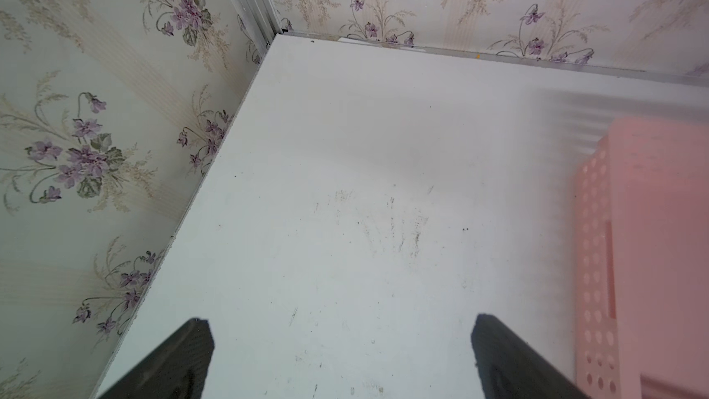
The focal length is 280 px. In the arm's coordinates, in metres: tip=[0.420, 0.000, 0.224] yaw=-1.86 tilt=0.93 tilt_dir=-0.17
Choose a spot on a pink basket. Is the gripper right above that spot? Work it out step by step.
Pink basket: pixel (659, 183)
Where the gripper would land: (376, 321)
Error right in the image ≈ 0.293 m
Error up in the image ≈ 0.116 m
Image right, in the arm's axes = (cos(yaw), sin(yaw)) = (cos(-1.86), sin(-1.86)) = (-0.285, -0.958)
Image up, in the arm's axes = (-sin(yaw), cos(yaw)) = (0.958, -0.285)
Move = error right · image right + error up · image up = 0.293 · (-0.285, -0.958) + 0.116 · (0.958, -0.285) = (0.028, -0.314) m
Target = tip + move = (0.420, 0.000) + (0.028, -0.314) = (0.448, -0.314) m
Length of the move = √(0.028² + (-0.314)²) = 0.315 m
Lined up (within 0.02 m)? 0.315 ≥ 0.02, so no
